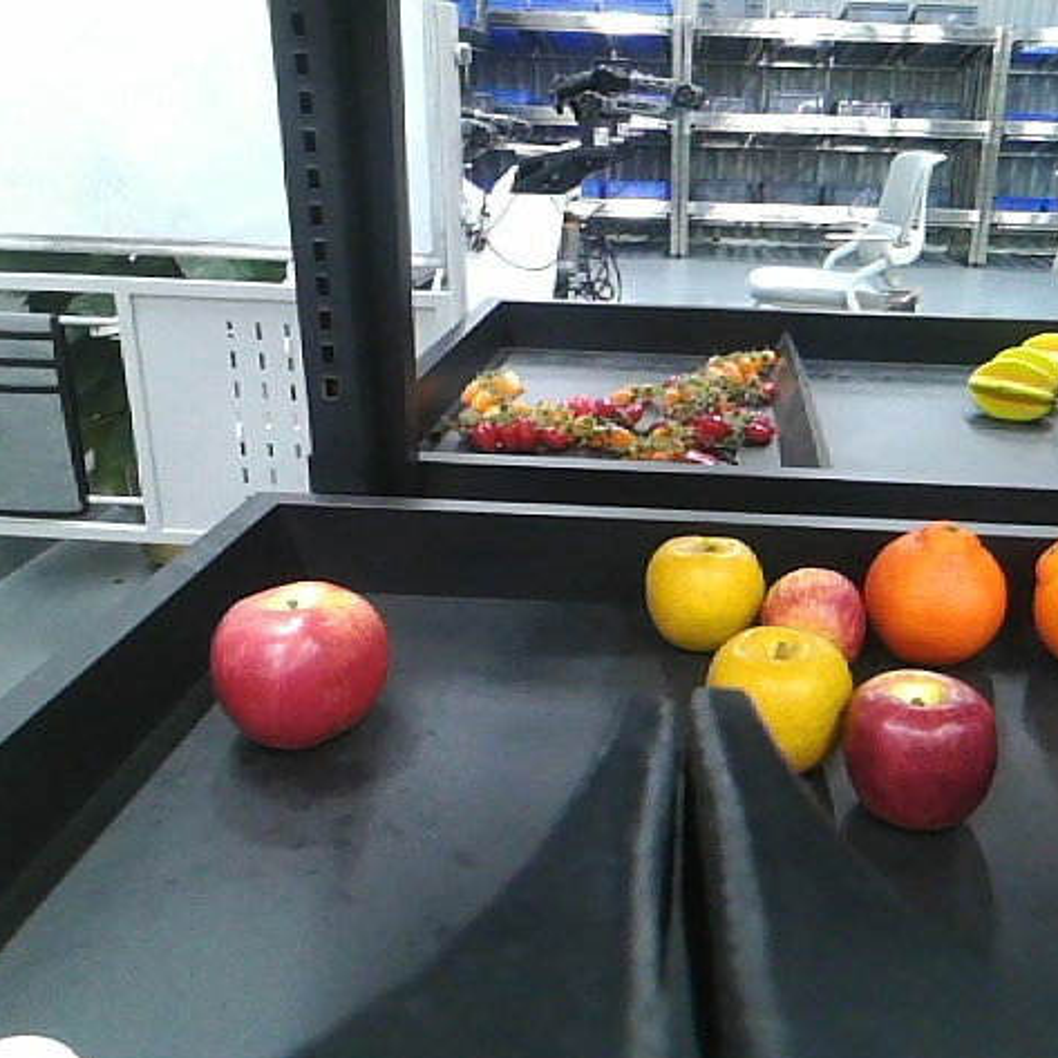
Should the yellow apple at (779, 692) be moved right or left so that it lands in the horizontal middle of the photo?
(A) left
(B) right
(A)
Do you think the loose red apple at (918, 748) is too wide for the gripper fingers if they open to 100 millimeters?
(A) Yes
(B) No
(B)
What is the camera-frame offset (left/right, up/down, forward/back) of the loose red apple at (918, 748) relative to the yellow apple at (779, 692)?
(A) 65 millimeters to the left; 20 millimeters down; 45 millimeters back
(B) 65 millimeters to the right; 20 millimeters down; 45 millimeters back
(B)
